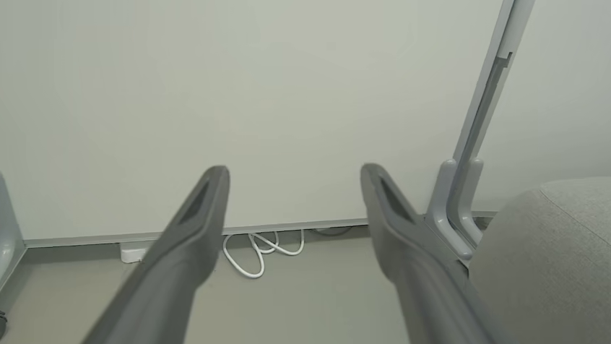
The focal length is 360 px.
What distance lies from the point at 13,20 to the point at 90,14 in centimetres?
11.5

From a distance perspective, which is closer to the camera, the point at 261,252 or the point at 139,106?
the point at 139,106

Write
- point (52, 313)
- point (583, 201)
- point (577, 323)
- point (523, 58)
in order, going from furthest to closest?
point (523, 58) → point (52, 313) → point (583, 201) → point (577, 323)

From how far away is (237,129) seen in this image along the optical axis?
69.5 cm

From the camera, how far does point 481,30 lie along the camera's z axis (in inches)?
27.89

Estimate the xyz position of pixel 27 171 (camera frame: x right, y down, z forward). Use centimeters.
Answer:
(-51.2, 0.0, 64.4)

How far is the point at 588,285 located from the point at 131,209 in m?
0.778

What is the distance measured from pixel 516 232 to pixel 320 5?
0.508 metres

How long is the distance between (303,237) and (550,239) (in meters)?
0.549

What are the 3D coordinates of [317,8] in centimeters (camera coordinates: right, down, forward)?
(2.2, -29.2, 61.3)

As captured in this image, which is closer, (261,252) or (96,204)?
(96,204)

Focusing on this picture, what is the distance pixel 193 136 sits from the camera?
68.4 cm

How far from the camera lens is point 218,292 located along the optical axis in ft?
2.472

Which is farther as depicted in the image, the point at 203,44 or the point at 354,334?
the point at 354,334

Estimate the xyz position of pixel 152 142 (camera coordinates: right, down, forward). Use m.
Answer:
(-0.290, -0.058, 0.669)

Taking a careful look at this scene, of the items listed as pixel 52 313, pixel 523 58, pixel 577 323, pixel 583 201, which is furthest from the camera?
pixel 523 58

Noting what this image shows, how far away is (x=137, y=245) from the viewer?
79.0cm

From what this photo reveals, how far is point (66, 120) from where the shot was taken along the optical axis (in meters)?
0.614

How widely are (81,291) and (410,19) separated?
2.772 feet

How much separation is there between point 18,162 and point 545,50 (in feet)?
3.602

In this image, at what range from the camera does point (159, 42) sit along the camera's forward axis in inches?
23.02

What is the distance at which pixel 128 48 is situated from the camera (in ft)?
1.896

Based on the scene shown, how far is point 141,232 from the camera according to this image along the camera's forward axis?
76.5 cm
